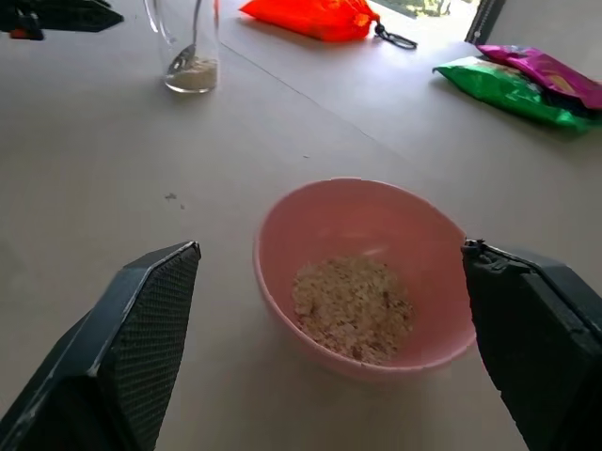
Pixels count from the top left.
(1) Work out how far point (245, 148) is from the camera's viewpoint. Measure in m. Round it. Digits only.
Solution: 0.36
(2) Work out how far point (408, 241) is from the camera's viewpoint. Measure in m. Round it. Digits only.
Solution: 0.25
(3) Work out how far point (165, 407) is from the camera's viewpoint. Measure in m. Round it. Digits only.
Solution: 0.08
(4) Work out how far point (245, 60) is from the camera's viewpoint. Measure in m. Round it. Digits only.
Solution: 0.49
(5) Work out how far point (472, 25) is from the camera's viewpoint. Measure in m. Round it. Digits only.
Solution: 0.81
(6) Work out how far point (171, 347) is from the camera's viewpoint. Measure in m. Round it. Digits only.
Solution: 0.08
